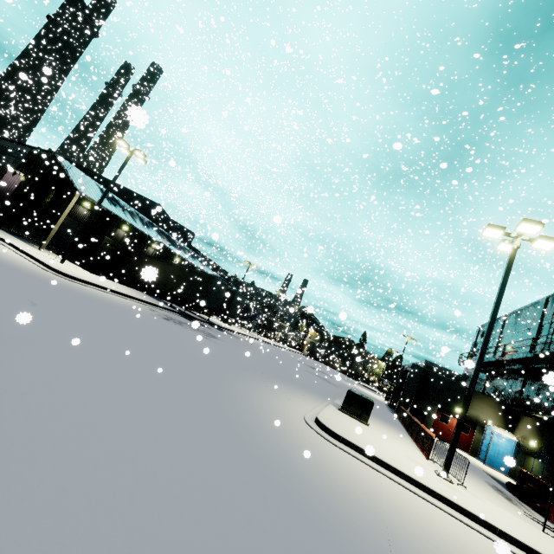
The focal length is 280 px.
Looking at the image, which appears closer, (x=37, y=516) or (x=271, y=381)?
(x=37, y=516)

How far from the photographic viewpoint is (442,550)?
17.2 ft

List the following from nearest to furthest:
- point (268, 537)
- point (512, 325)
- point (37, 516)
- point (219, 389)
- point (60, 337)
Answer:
point (37, 516) < point (268, 537) < point (60, 337) < point (219, 389) < point (512, 325)

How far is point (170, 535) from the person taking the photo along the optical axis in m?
2.85

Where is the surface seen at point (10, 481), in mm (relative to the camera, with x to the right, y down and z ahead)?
(-2517, 1936, 2619)

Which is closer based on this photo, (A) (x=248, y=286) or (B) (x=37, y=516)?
(B) (x=37, y=516)

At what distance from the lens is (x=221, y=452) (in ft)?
16.2

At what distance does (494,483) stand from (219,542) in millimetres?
18743

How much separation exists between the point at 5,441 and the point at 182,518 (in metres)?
2.13

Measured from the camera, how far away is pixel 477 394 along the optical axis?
78.0 feet

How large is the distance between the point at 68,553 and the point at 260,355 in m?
22.1

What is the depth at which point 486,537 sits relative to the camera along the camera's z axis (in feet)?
22.7

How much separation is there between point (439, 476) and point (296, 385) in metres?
8.40

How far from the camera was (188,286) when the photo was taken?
25781mm

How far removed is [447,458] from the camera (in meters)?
9.91

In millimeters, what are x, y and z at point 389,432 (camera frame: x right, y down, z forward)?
(5659, 7844, 13984)

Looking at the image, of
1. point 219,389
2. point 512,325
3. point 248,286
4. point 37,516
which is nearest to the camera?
point 37,516

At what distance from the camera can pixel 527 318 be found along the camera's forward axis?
26.8 m

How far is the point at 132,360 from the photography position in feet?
24.8

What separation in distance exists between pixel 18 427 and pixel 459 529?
9.20 meters

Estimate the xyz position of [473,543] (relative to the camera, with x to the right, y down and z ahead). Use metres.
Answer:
(4.40, 5.97, 6.21)

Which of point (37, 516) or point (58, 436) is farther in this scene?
point (58, 436)

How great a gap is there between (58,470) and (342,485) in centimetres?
539
